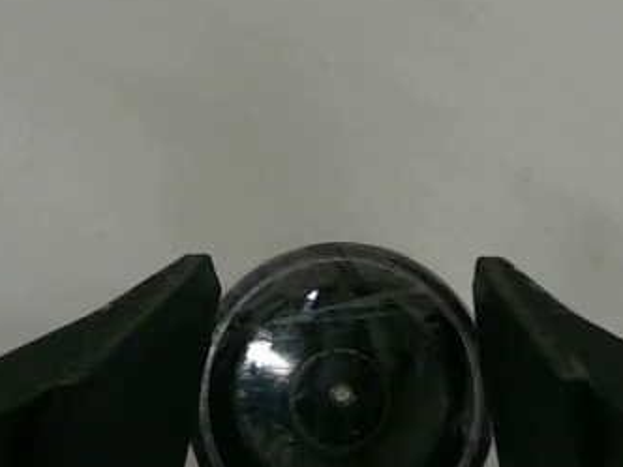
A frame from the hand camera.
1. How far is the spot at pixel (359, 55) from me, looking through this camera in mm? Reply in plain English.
Somewhere near 322 mm.
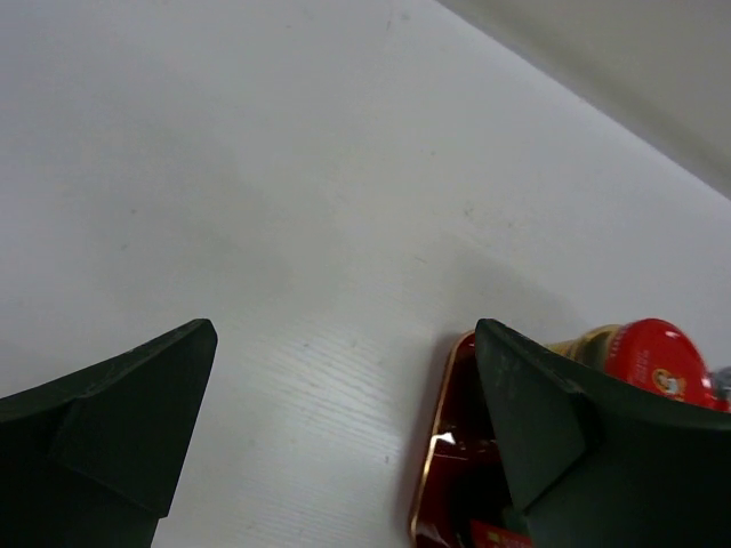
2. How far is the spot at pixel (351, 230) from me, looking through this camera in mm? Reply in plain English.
Somewhere near 334 mm.
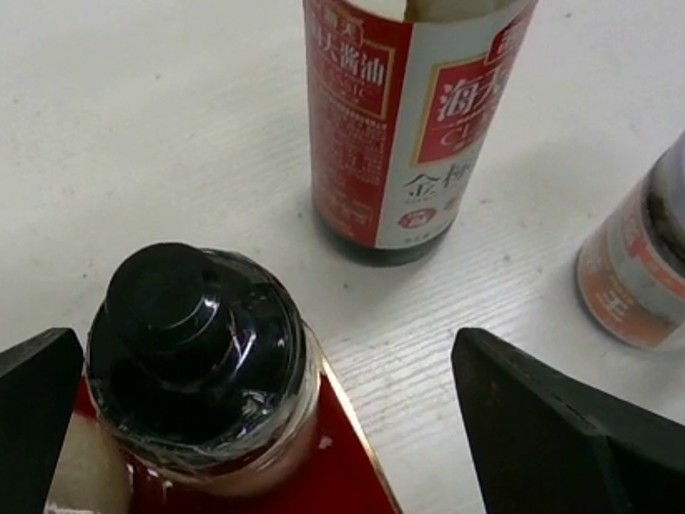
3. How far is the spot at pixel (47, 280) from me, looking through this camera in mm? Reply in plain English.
Somewhere near 287 mm.
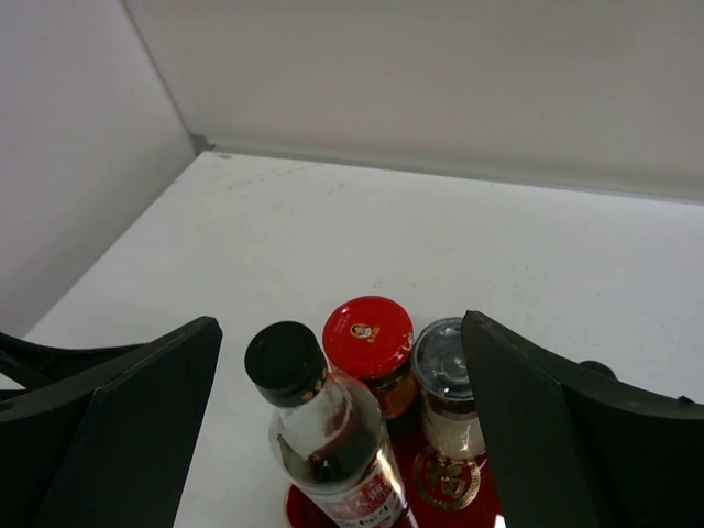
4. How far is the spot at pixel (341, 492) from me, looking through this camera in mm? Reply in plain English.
Somewhere near 222 mm.
